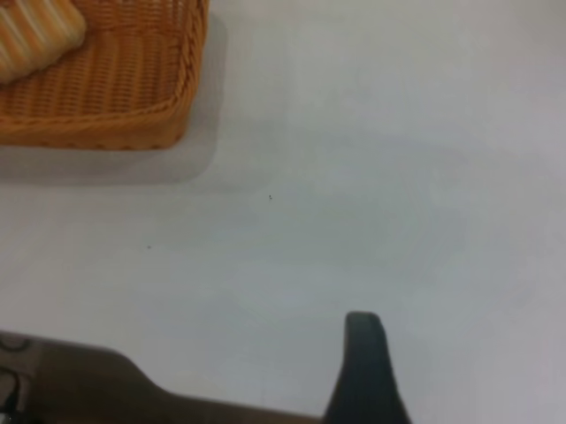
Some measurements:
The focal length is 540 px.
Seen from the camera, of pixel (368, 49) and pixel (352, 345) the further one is pixel (368, 49).
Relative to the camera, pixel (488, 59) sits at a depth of 53 centimetres.
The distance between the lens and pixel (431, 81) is 52 centimetres.
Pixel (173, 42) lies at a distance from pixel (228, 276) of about 24 centimetres.
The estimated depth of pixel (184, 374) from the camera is 40 centimetres.
